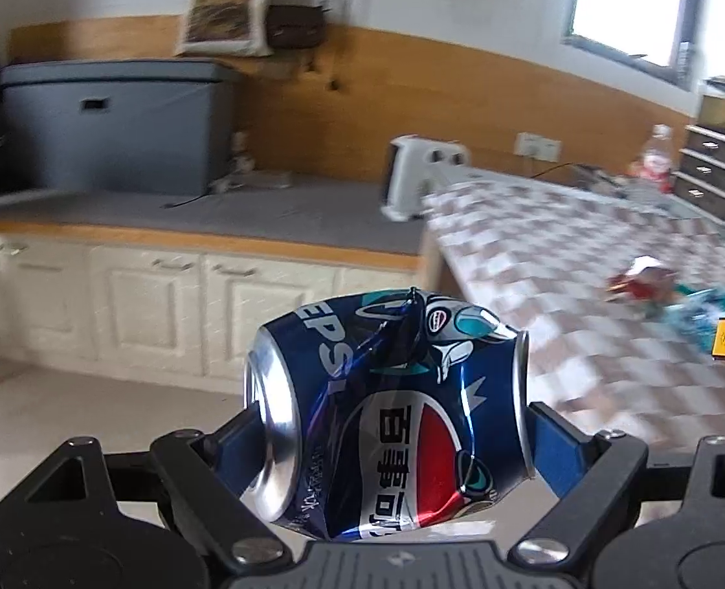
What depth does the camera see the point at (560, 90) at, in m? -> 1.536m
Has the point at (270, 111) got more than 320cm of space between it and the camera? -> No
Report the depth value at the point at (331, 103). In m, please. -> 1.528m
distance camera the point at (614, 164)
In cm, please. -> 165.2cm
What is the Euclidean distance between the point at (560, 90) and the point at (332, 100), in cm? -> 82.1cm
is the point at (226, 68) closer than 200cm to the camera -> Yes
